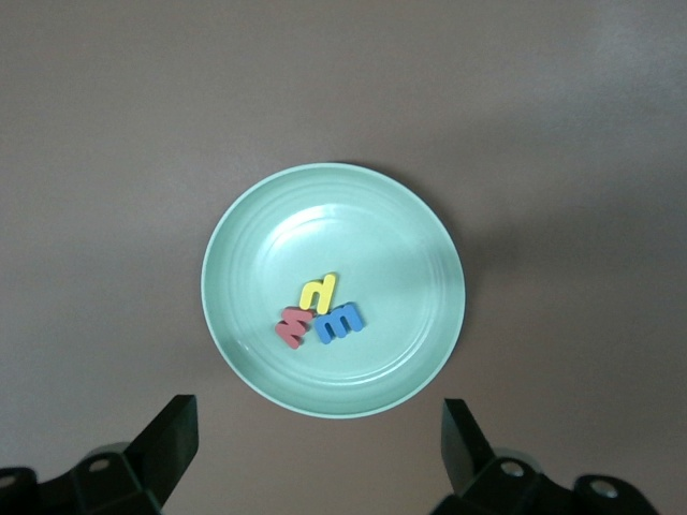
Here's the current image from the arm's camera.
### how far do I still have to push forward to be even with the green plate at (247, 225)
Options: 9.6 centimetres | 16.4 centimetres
16.4 centimetres

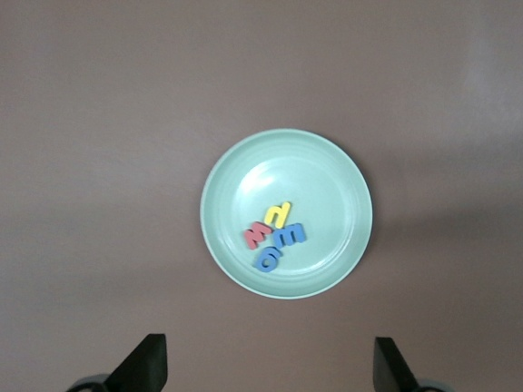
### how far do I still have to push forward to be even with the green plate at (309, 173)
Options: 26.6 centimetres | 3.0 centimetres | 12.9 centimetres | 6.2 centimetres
26.6 centimetres

